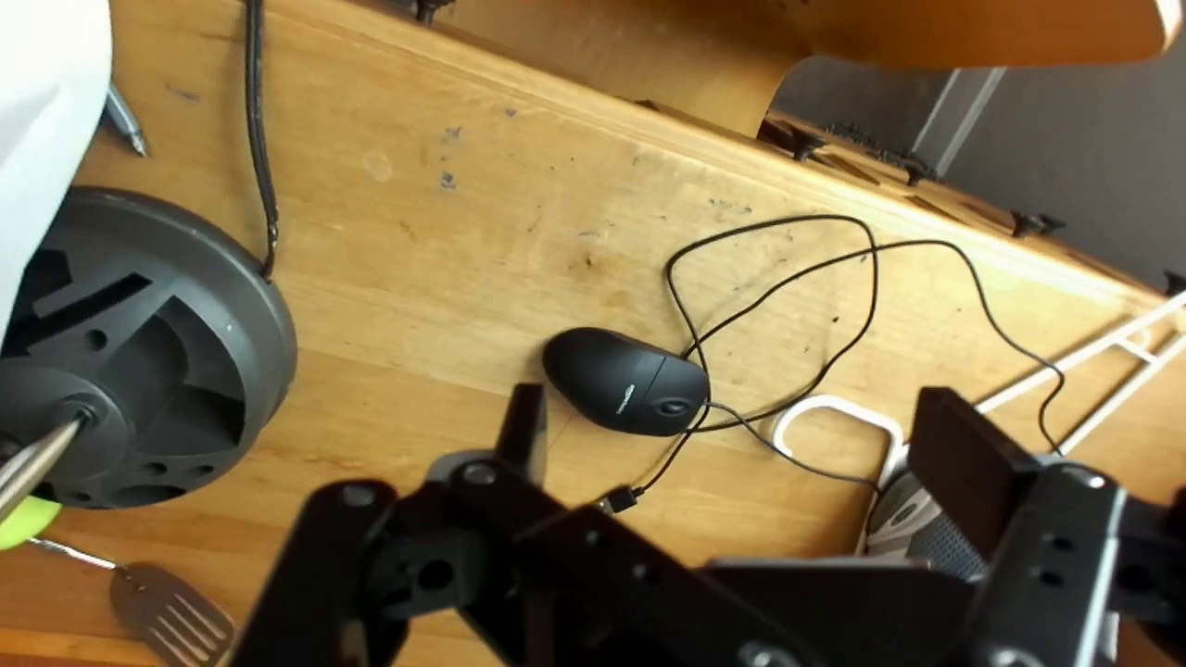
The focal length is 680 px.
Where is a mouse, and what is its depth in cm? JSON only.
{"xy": [621, 380], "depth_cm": 40.7}
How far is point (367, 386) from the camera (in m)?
0.420
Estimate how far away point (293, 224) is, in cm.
36.6
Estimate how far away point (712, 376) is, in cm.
45.2
